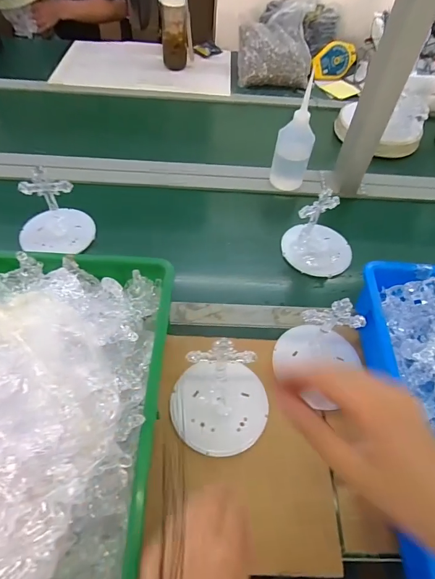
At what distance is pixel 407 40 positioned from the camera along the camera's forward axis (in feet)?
1.868

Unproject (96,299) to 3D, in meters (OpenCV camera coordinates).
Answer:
(-0.159, 0.013, 0.474)

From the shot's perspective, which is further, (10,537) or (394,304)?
(394,304)

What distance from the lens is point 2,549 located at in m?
0.291

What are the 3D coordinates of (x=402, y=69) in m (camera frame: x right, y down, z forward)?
(0.304, -0.362, 0.595)

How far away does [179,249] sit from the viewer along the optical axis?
1038 millimetres

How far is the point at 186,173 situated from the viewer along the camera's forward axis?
92.6 cm

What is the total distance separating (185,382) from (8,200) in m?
0.935

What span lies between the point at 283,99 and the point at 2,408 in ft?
3.643

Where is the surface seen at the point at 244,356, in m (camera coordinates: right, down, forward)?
(0.034, 0.084, 0.451)

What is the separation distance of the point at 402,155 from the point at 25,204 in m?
1.096

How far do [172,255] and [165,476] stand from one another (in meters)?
0.687

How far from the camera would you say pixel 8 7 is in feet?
3.806

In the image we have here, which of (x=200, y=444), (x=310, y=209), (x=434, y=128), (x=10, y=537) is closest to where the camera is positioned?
(x=10, y=537)

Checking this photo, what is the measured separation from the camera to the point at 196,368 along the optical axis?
1.680 feet

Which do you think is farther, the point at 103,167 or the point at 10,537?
the point at 103,167

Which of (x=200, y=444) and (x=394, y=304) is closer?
(x=200, y=444)

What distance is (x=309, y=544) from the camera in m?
0.413

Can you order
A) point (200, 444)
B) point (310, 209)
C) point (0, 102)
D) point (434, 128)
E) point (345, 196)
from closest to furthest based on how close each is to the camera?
point (200, 444) < point (310, 209) < point (345, 196) < point (434, 128) < point (0, 102)

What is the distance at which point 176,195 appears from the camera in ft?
3.228

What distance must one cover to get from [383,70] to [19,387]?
71.4 centimetres

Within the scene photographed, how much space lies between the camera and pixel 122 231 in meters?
1.007

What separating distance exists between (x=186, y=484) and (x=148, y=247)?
2.326ft
